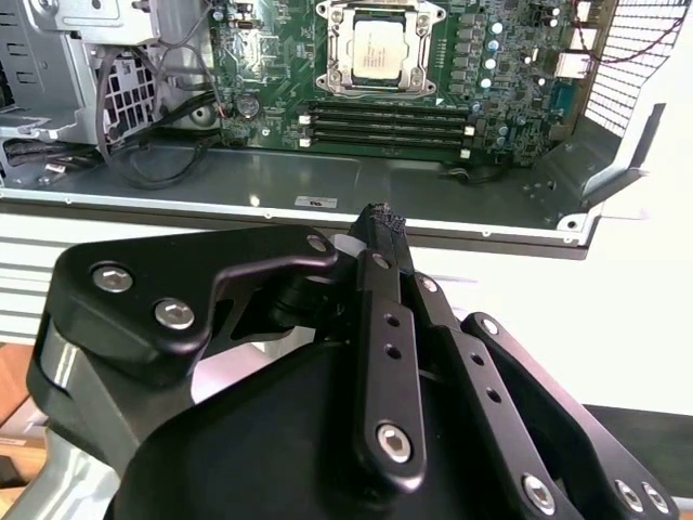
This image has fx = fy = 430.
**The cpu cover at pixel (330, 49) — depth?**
35.4 centimetres.

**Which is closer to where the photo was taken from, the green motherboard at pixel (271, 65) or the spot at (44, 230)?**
The spot at (44, 230).

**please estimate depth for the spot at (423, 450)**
6.6 centimetres.

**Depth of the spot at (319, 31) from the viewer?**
35.3 centimetres.

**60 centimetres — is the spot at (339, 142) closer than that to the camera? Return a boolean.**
True

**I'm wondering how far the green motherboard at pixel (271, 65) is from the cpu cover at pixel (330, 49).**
5.5 centimetres.

